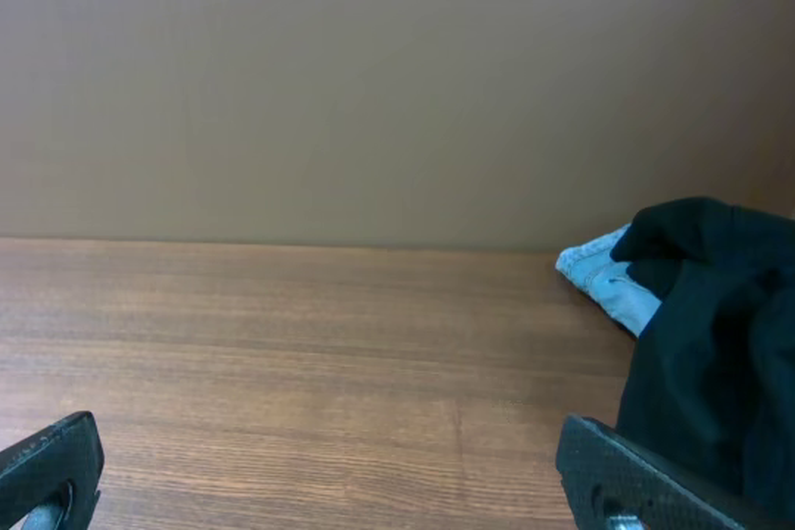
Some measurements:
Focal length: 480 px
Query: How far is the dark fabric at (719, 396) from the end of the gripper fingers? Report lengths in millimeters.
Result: 267 millimeters.
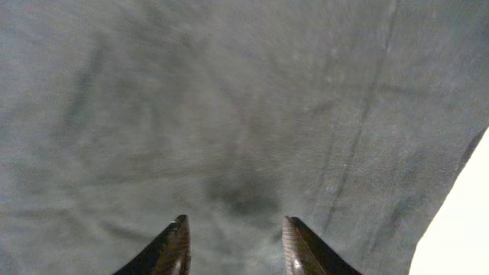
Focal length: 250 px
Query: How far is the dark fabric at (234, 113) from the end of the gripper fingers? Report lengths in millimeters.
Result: 51 millimeters.
